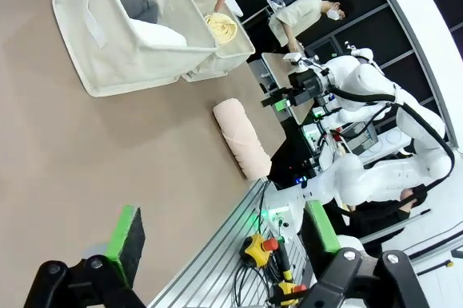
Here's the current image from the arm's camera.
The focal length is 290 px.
Give me the width of the pale yellow towel @ (221, 28), please. Round it. -> I'd estimate 6 cm.
Tell which is farther away: the cream towel @ (241, 138) or the white towel @ (160, 34). -> That would be the cream towel.
For this image, determine the depth of the pale yellow towel @ (221, 28). Round it. -> 65 cm from the camera.
how far is it the yellow emergency button @ (257, 248) to the dark grey towel @ (139, 6)
Round it. -> They're about 72 cm apart.
What's the camera depth reading for the dark grey towel @ (139, 6)? Round it. -> Maybe 54 cm.
The white towel @ (160, 34) is how far from the pale yellow towel @ (221, 28)? Round it. -> My estimate is 17 cm.
